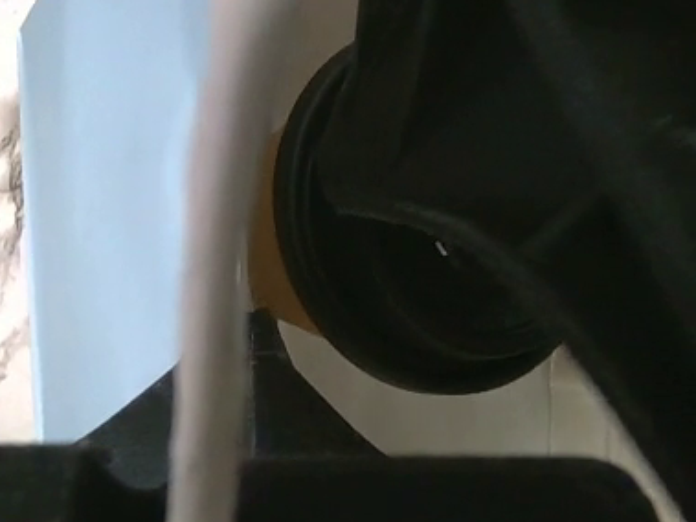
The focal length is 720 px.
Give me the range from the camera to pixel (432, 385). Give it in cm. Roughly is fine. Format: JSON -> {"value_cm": 16}
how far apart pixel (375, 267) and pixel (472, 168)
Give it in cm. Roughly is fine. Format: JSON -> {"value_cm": 6}
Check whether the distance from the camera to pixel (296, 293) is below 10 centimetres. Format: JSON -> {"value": false}
